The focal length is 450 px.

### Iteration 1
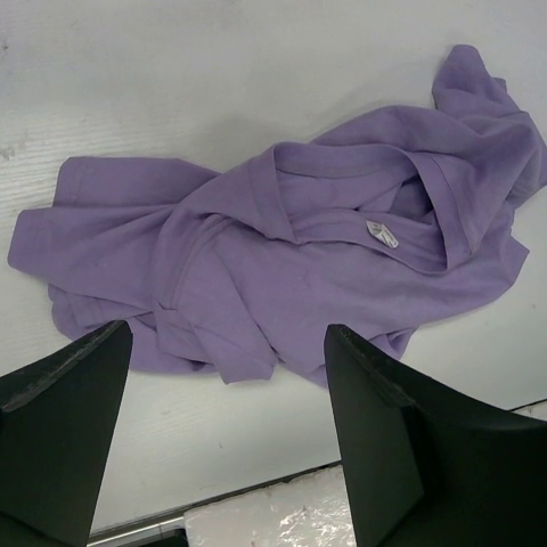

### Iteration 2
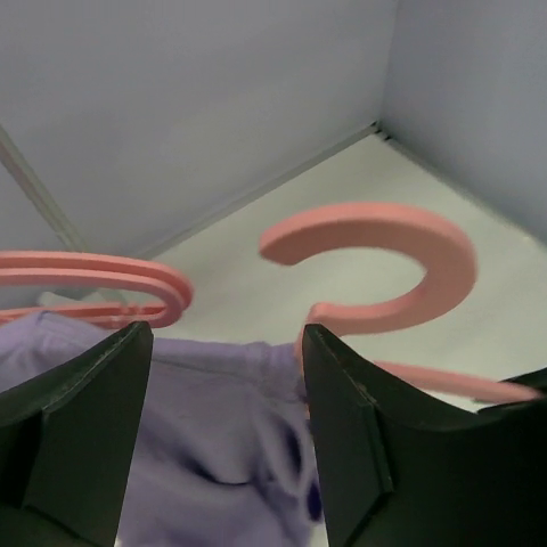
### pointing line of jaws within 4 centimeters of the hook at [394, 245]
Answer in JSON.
{"value": false}

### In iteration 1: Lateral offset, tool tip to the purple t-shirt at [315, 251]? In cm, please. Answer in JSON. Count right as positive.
{"right_cm": 6.1}

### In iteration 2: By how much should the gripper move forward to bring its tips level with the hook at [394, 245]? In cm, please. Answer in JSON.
{"value_cm": 2.3}

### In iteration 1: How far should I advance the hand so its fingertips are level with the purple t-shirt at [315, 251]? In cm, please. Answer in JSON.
{"value_cm": 15.3}

